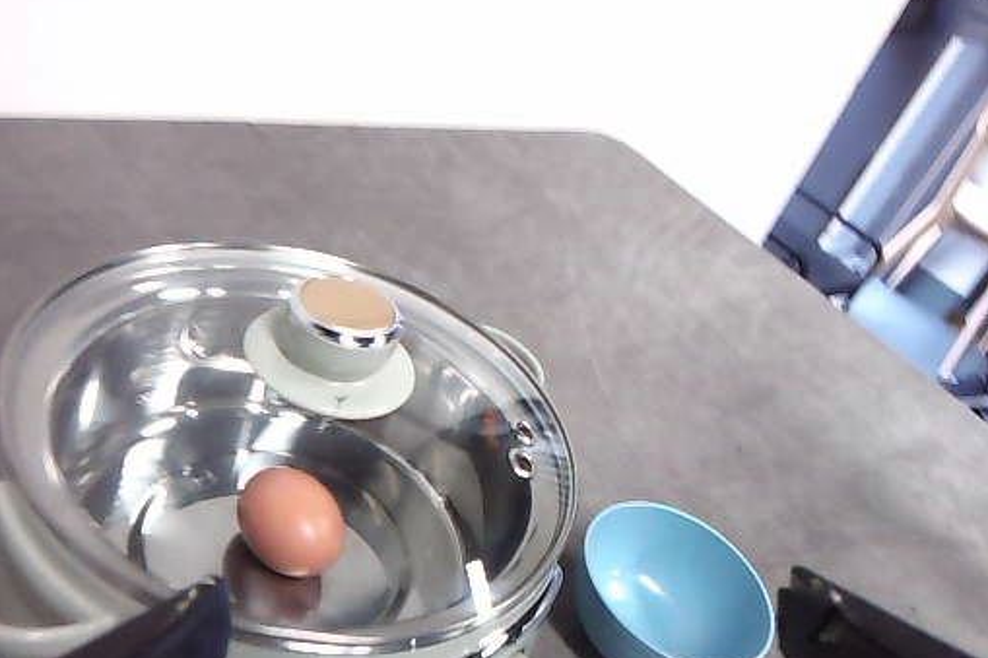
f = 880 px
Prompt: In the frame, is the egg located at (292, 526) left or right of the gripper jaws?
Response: left

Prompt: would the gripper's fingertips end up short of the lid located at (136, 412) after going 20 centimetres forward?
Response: yes

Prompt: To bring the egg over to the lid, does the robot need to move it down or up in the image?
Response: up

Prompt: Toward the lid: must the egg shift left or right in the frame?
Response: left

